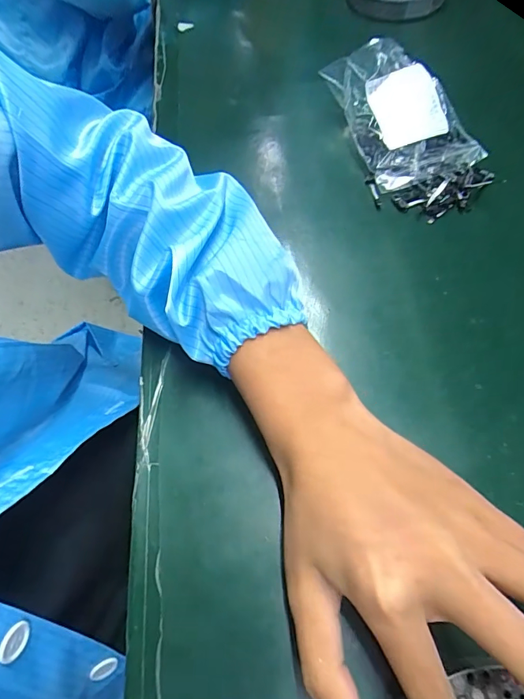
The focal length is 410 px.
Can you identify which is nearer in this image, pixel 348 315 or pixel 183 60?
pixel 348 315

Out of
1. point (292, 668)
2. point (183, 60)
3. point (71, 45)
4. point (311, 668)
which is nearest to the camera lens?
point (311, 668)

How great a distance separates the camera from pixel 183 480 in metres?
0.238

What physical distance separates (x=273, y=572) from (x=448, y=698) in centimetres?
8.8

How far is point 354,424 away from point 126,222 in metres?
0.176

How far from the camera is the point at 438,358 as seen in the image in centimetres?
26.8

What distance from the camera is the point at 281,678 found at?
7.68 inches

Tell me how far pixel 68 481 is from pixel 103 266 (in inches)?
5.96

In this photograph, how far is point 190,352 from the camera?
0.240 meters

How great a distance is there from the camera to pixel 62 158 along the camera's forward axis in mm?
224

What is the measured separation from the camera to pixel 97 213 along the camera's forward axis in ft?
0.827

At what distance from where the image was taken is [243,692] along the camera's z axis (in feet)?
0.635

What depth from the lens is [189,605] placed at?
0.690ft

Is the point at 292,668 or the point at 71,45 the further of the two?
the point at 71,45

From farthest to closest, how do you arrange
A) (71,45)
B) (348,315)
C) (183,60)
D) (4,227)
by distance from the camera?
1. (71,45)
2. (183,60)
3. (348,315)
4. (4,227)

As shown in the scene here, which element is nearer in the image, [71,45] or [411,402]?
[411,402]

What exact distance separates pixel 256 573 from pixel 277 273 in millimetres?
162

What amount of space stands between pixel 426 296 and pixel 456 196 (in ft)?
0.328

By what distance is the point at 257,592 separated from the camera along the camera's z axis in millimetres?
211

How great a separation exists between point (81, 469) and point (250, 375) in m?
0.162

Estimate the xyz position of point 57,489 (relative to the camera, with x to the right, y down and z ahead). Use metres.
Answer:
(-0.139, 0.096, 0.283)

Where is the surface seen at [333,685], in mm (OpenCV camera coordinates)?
(29, 136, 167)

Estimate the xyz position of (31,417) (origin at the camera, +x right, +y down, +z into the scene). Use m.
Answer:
(-0.170, 0.050, 0.305)
